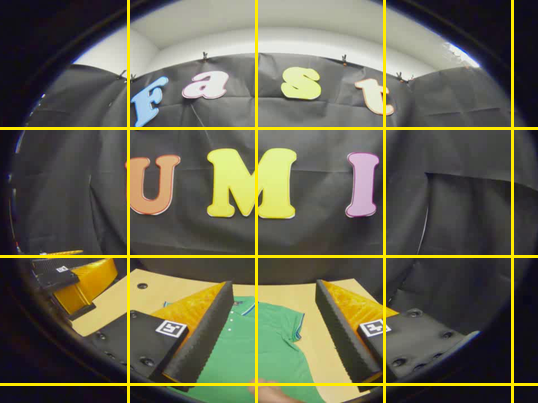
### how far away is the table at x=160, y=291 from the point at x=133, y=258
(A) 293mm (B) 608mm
(A) 293mm

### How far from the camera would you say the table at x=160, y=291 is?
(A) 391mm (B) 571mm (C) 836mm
(B) 571mm

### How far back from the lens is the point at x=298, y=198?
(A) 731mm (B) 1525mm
(A) 731mm

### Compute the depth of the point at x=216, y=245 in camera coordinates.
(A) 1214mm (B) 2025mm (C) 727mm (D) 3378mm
(C) 727mm

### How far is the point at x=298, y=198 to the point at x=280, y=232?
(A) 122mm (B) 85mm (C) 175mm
(C) 175mm

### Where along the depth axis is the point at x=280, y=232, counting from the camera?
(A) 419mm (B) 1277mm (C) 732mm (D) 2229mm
(C) 732mm

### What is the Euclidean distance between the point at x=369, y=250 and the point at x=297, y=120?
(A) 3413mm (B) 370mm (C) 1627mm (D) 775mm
(D) 775mm

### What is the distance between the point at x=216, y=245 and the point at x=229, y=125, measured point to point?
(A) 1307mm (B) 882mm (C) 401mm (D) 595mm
(D) 595mm

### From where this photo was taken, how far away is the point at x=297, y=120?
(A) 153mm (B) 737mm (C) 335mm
(B) 737mm

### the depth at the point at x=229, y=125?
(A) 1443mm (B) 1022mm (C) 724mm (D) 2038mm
(C) 724mm

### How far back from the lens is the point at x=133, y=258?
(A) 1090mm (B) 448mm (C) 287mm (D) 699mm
(D) 699mm

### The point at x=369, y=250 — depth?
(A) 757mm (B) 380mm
(A) 757mm

